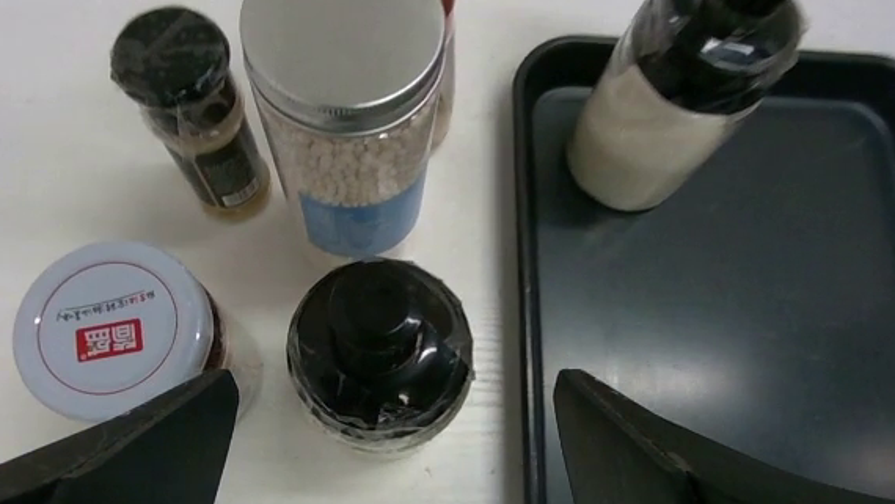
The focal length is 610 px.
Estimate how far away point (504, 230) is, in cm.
31.8
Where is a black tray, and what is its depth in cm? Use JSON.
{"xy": [749, 306], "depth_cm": 31.5}
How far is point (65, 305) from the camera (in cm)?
19.7
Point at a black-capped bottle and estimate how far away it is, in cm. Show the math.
Location: (712, 40)
Endpoints: (640, 6), (755, 107)
Size in pixels = sqrt((755 - 640)^2 + (107 - 6)^2) = 153 px
Physical size: about 6.0 cm
Depth = focal length * physical size / size in pixels = 610 * 6.0 / 153 = 23.9 cm
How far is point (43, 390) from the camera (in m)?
0.190
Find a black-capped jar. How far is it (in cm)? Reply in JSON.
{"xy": [170, 52], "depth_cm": 21.2}
